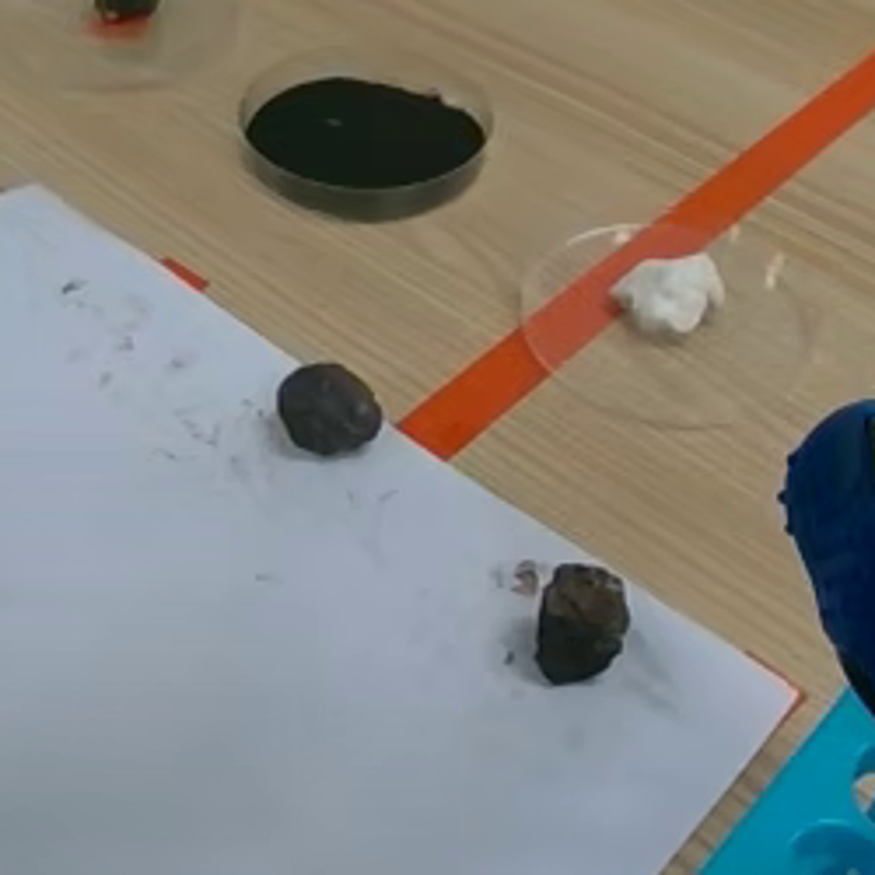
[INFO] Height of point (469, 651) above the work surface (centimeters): 0
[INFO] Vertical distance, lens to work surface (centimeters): 29
